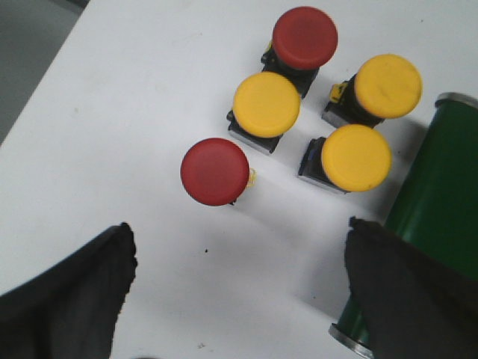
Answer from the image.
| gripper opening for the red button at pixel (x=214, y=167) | 4 cm. |
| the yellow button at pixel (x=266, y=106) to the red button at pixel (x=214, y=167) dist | 5 cm. |
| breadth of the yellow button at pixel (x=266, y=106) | 4 cm. |
